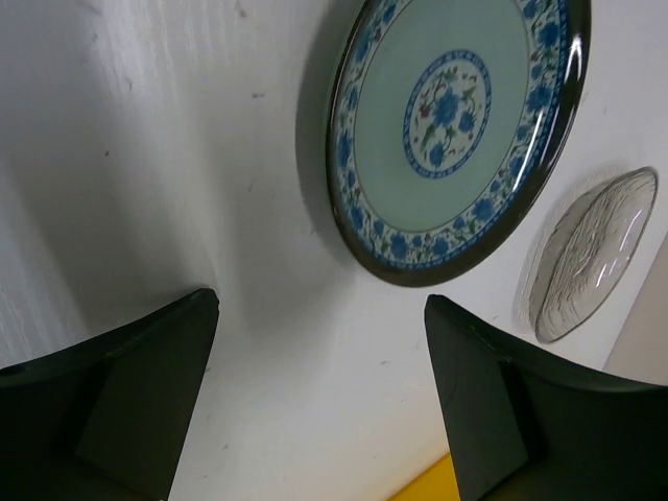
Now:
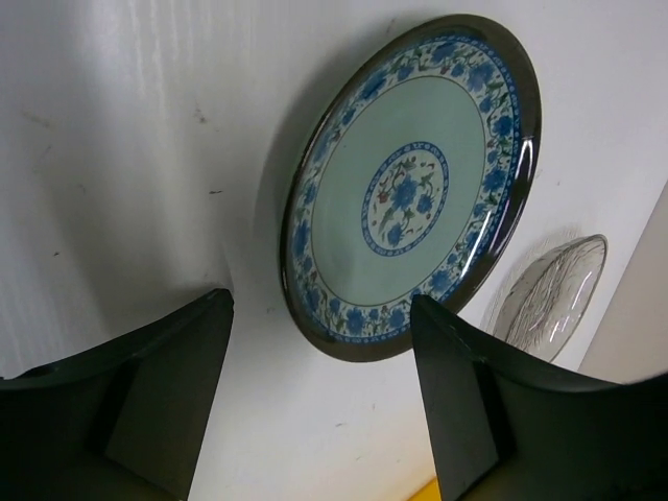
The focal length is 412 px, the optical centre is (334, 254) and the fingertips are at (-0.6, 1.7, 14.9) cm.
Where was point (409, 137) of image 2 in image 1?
[450, 43]
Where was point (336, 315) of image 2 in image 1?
[380, 238]
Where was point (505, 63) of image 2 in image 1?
out of view
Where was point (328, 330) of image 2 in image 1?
[373, 251]
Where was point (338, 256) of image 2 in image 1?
[380, 174]
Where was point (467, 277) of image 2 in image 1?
[511, 205]
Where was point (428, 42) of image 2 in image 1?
out of view
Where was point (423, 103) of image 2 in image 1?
[464, 5]
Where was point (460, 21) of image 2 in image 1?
out of view
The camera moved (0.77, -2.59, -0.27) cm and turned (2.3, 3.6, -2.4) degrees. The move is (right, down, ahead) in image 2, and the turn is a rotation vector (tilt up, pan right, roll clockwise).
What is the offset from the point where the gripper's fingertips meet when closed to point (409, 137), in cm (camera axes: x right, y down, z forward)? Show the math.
In image 1: (450, 43)
Lens distortion: small
With the camera's turn undone = (450, 43) rotated by (-2.3, -3.6, 2.4) degrees = (429, 71)
Parallax in y = 71 − 137 = -66 px
Pixels from centre = 71 − 254 = -183 px
Depth = (focal length × move down − pixels from centre × move ahead) / parallax = (412 × (-2.59) − (-183) × (-0.27)) / (-66) = (-1067.08 − 49.41) / (-66) = -1116.49 / (-66) = 16.9 cm
Right of the camera = (x − centre x) × depth / focal length = (409 − 334) × 16.9 / 412 = 3.1 cm
Down from the camera = (y − centre y) × depth / focal length = (137 − 254) × 16.9 / 412 = -4.8 cm
Offset = (right, down, depth) − fingertips = (3.1, -4.8, 16.9) − (-0.6, 1.7, 14.9) = (3.7, -6.5, 2.0) cm
Between the fingers? no
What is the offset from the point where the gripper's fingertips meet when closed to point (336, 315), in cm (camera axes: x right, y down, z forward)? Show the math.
In image 1: (380, 238)
Lens distortion: small
With the camera's turn undone = (380, 238) rotated by (-2.3, -3.6, 2.4) degrees = (354, 256)
Parallax in y = 256 − 315 = -59 px
Pixels from centre = 256 − 254 = 2 px
Depth = (focal length × move down − pixels from centre × move ahead) / parallax = (412 × (-2.59) − 2 × (-0.27)) / (-59) = (-1067.08 − (-0.54)) / (-59) = -1066.54 / (-59) = 18.1 cm
Right of the camera = (x − centre x) × depth / focal length = (336 − 334) × 18.1 / 412 = 0.1 cm
Down from the camera = (y − centre y) × depth / focal length = (315 − 254) × 18.1 / 412 = 2.7 cm
Offset = (right, down, depth) − fingertips = (0.1, 2.7, 18.1) − (-0.6, 1.7, 14.9) = (0.7, 1.0, 3.2) cm
Between the fingers? no
